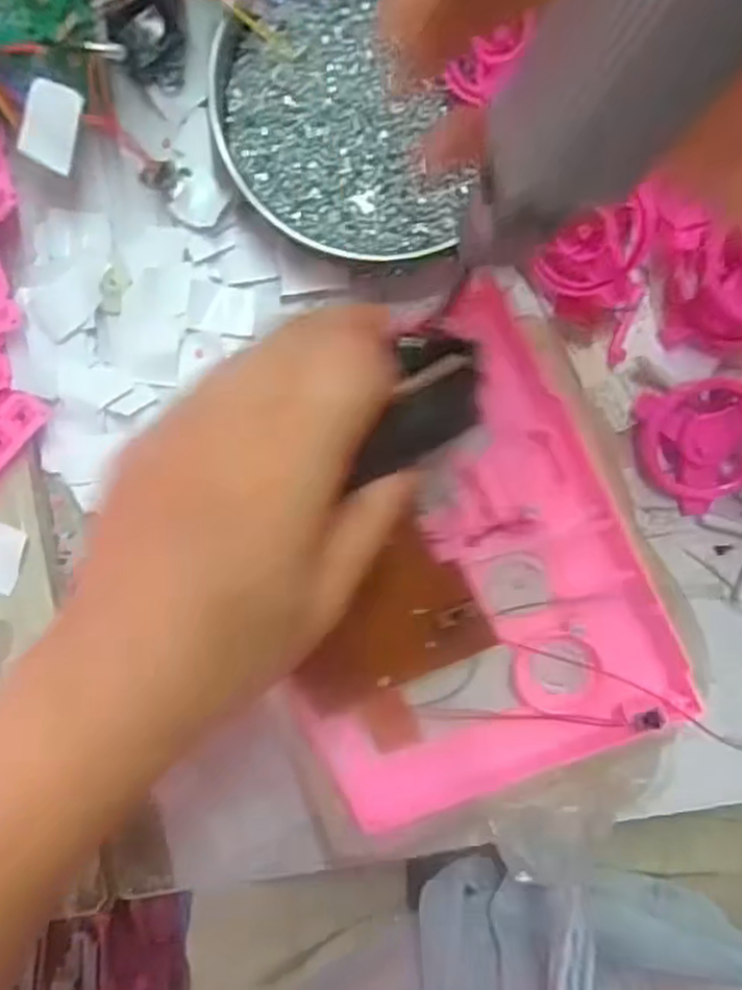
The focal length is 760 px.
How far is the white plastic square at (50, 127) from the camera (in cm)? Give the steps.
Endpoints: (60, 82), (42, 168)
True span ≈ 3.5 cm
Span in pixels = √((60 − 42)² + (168 − 82)²) = 88 px
Depth = focal length × true span / span in pixels = 760 × 3.5 / 88 = 30.2 cm
